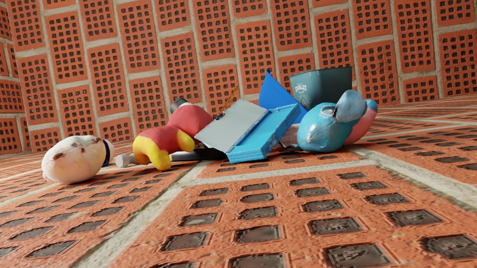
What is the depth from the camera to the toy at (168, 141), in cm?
82.7
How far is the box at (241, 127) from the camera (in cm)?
80.6
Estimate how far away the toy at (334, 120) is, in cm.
72.7
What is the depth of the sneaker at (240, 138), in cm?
108.4
